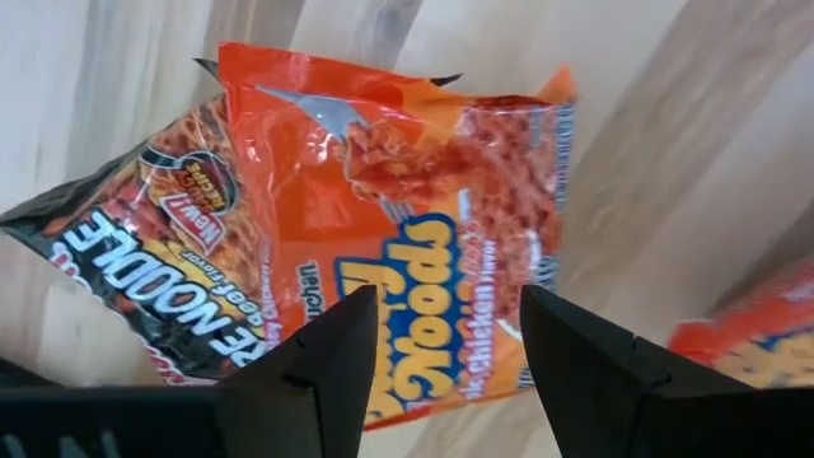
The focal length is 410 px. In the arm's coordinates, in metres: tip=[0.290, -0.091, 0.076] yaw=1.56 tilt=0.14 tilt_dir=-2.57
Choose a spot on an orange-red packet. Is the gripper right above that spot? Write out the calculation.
Orange-red packet: pixel (407, 218)
Going straight down, the gripper lands at: (448, 264)
Gap right in the image ≈ -0.014 m
Gap up in the image ≈ 0.017 m
Image right, in the arm's axes = (cos(yaw), sin(yaw)) = (cos(1.56), sin(1.56)) = (0.011, 1.000)
Image up, in the arm's axes = (-sin(yaw), cos(yaw)) = (-1.000, 0.011)
Move = gap right × image right + gap up × image up = -0.014 × (0.011, 1.000) + 0.017 × (-1.000, 0.011) = (-0.017, -0.014) m
Target = tip + move = (0.290, -0.091) + (-0.017, -0.014) = (0.273, -0.105) m
Distance to move = √((-0.017)² + (-0.014)²) = 0.022 m
Lined up (within 0.02 m)? 0.022 ≥ 0.02, so no
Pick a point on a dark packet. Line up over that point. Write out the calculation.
Dark packet: pixel (88, 275)
Going straight down, the gripper lands at: (448, 264)
Gap right in the image ≈ -0.135 m
Gap up in the image ≈ -0.005 m
Image right, in the arm's axes = (cos(yaw), sin(yaw)) = (cos(1.56), sin(1.56)) = (0.011, 1.000)
Image up, in the arm's axes = (-sin(yaw), cos(yaw)) = (-1.000, 0.011)
Move = gap right × image right + gap up × image up = -0.135 × (0.011, 1.000) + (-0.005) × (-1.000, 0.011) = (0.004, -0.135) m
Target = tip + move = (0.290, -0.091) + (0.004, -0.135) = (0.294, -0.226) m
Distance to move = √(0.004² + (-0.135)²) = 0.135 m
Lined up before moving (within 0.02 m)? 0.135 ≥ 0.02, so no
